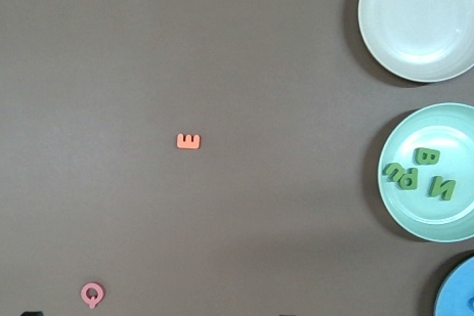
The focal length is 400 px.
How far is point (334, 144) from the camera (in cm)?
58.3
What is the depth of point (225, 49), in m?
0.579
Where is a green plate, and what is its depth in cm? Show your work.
Pixel: (466, 144)
Edges: (444, 103), (444, 241)
Span in the image = 241 − 103 = 138 px
Real span ≈ 19.8 cm
Depth = focal length × real span / span in the image = 400 × 19.8 / 138 = 57.4 cm
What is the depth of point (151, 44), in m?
0.580
